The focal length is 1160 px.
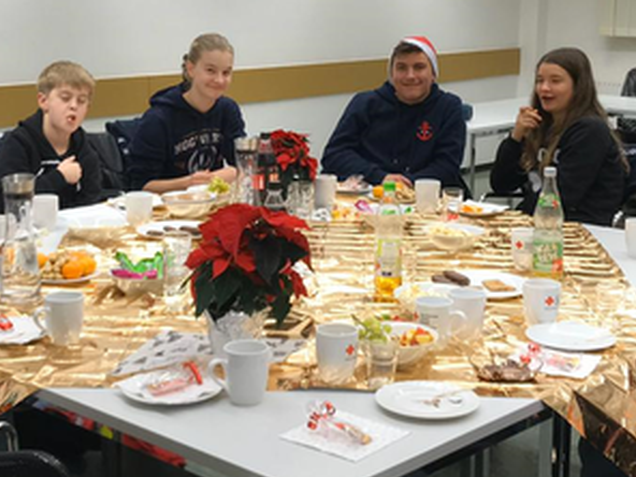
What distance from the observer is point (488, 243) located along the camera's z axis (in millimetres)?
3326

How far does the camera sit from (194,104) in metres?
4.77

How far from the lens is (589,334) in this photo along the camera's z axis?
2440mm

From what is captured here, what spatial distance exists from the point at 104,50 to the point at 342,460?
16.6ft

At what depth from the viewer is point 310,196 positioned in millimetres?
3622

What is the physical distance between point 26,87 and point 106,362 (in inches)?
165

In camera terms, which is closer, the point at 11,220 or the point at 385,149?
the point at 11,220

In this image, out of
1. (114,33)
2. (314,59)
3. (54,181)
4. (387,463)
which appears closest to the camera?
(387,463)

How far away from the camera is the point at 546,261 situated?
116 inches

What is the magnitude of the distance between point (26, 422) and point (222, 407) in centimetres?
98

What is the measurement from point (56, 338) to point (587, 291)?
1.27 meters

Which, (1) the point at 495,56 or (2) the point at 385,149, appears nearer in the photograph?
(2) the point at 385,149

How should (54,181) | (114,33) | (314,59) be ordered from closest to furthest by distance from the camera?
1. (54,181)
2. (114,33)
3. (314,59)

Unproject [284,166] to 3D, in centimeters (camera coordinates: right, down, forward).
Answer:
(-10, -22, 361)

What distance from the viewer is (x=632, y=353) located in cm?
236

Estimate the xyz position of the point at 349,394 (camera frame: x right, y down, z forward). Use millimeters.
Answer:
(57, 286, 2134)

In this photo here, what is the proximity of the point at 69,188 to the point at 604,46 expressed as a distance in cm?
632

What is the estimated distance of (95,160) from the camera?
4389 millimetres

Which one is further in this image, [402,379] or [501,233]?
[501,233]

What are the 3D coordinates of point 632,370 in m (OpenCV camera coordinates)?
(0.62, 0.26, 2.29)

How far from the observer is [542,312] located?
2.51 meters

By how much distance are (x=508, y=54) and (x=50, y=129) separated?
6051mm

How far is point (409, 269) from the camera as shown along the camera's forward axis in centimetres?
298
